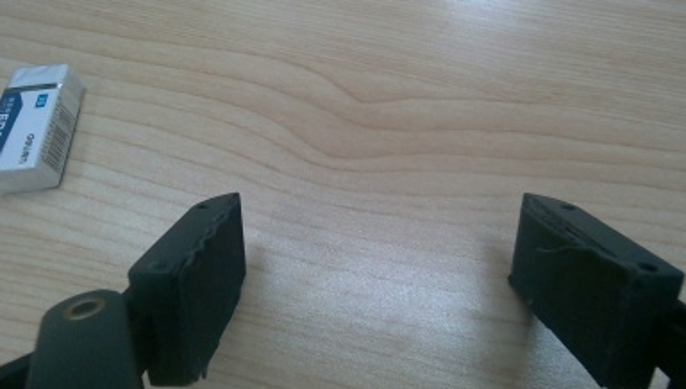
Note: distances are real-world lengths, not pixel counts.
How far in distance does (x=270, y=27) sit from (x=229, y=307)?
115mm

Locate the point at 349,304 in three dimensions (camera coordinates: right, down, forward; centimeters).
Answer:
(0.2, 2.9, 10.1)

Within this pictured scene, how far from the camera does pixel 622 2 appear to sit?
16.0 centimetres

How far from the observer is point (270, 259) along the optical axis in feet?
0.352

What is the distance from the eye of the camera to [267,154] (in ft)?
0.408

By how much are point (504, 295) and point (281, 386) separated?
0.061 m

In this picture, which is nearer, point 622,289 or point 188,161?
point 622,289

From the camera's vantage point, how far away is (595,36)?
0.150 metres

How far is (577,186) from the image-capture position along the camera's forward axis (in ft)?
0.385

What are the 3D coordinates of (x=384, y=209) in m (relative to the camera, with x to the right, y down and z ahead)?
(0.012, 0.004, 0.114)

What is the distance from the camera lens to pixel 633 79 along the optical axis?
13.9 centimetres

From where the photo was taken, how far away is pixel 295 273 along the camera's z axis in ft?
0.345

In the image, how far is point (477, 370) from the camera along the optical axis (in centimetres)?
9.3

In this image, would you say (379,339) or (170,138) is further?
(170,138)

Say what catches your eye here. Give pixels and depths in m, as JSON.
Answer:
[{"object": "white eraser", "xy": [25, 129], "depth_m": 0.116}]

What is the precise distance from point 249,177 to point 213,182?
11 millimetres

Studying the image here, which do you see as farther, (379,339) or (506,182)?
(506,182)

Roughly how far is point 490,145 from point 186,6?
13.4cm
